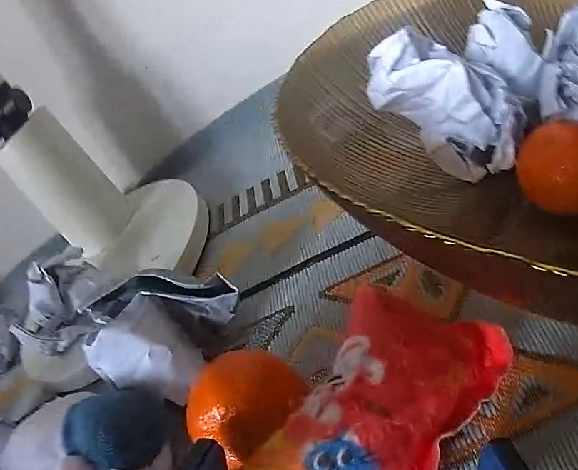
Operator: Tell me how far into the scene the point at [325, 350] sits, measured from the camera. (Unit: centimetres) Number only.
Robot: 15.9
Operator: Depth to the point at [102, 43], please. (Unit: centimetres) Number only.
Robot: 27.3
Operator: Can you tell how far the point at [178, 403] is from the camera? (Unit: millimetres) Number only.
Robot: 155
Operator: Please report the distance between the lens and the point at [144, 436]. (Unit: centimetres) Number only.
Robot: 13.8
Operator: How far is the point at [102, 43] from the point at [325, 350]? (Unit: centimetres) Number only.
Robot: 26.1
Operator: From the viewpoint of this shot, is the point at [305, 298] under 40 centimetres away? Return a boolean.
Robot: true
